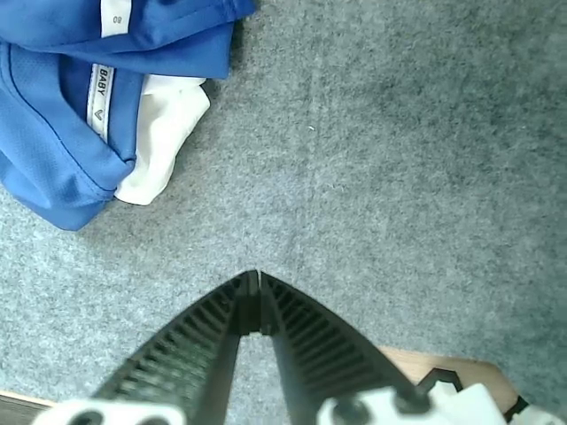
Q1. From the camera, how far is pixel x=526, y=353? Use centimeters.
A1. ~22.9 cm.

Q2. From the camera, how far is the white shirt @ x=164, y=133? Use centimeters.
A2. ~22.2 cm.

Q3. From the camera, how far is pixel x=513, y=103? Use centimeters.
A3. ~21.2 cm.

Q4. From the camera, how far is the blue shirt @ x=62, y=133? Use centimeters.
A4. ~20.5 cm.

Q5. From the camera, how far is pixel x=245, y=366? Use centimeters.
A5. ~26.9 cm.

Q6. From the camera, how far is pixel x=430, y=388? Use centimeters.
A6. ~25.2 cm.

